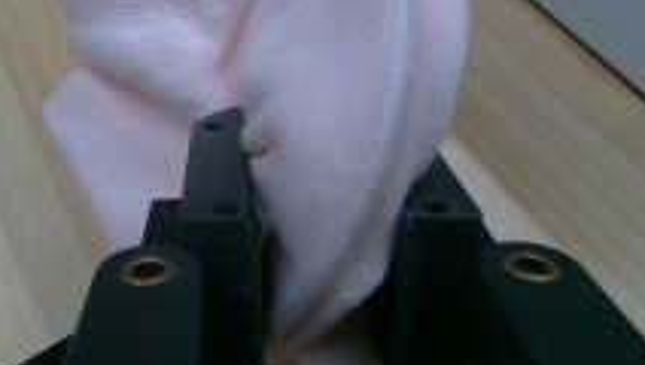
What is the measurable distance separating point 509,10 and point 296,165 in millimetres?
145

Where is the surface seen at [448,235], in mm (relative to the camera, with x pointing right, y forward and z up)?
(14, 76, -6)

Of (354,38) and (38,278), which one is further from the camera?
(38,278)

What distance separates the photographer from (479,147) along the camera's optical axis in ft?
0.586

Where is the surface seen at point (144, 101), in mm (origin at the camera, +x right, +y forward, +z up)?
(-34, 123, 15)

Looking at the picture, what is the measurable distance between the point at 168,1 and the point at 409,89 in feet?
0.154

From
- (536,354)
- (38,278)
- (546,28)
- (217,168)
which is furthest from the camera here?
(546,28)

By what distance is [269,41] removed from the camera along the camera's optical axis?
89 millimetres

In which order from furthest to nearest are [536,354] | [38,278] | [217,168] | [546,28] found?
[546,28]
[38,278]
[217,168]
[536,354]

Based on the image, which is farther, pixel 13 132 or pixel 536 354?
pixel 13 132

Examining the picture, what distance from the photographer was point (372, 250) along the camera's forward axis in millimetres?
81

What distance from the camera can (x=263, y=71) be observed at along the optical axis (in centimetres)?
8.8

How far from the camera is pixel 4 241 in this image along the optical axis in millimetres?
155

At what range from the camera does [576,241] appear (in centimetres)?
16.8

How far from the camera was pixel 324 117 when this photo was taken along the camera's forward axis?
7.8 centimetres

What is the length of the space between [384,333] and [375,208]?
16mm

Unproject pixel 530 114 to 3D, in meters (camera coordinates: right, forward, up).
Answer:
(0.056, 0.185, 0.019)

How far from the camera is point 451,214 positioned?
2.95 inches

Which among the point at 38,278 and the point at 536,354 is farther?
the point at 38,278

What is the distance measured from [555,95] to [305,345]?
12.9 cm

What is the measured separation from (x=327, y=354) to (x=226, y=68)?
0.045 metres

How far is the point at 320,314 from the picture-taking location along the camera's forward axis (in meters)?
0.084
